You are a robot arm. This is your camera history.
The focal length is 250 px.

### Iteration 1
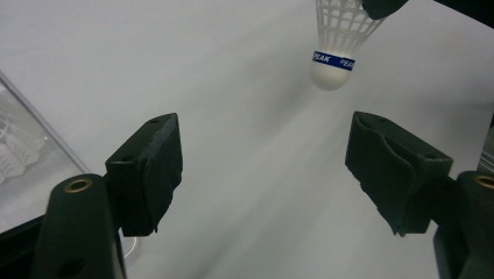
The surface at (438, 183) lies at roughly 6 cm from the camera.
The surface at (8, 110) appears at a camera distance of 20 cm.
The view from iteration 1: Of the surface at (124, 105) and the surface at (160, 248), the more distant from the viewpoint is the surface at (124, 105).

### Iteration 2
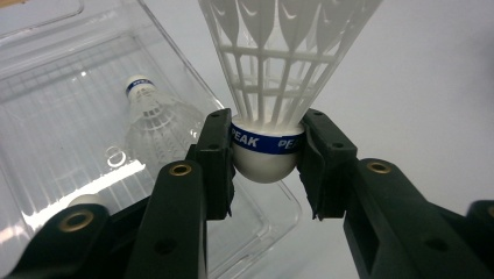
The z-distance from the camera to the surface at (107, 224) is 6 cm.
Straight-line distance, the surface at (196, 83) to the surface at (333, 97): 15 cm.

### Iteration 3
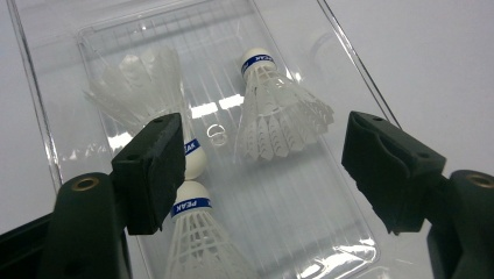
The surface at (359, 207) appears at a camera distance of 19 cm.
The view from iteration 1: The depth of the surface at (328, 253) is 17 cm.
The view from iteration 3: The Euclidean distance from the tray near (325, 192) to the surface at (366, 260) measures 5 cm.
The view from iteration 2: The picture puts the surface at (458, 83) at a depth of 32 cm.
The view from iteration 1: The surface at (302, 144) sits 22 cm from the camera.
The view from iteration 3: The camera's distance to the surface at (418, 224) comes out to 8 cm.
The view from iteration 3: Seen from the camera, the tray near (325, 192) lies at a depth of 19 cm.
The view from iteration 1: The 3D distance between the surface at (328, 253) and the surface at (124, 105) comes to 20 cm.
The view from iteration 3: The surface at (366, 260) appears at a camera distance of 18 cm.
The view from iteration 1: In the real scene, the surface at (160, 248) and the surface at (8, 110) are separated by 17 cm, point to point.
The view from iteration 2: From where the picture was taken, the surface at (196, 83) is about 26 cm away.
